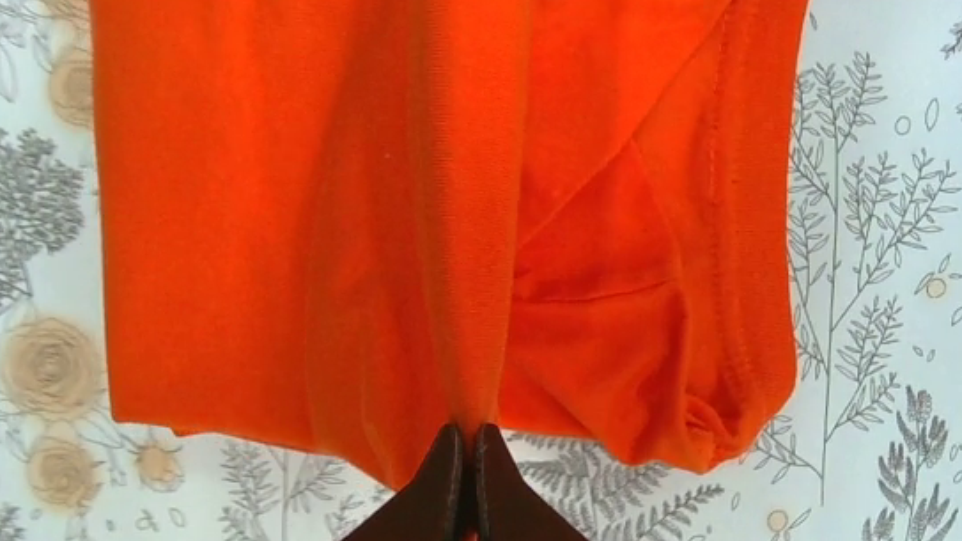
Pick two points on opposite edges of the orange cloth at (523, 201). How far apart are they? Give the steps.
True size ≈ 24.4 cm
Opposite edges: (103, 201), (783, 201)
Size in pixels = 783 − 103 = 680 px
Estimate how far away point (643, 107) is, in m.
0.241
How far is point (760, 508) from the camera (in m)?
0.273
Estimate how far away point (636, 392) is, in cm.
24.7
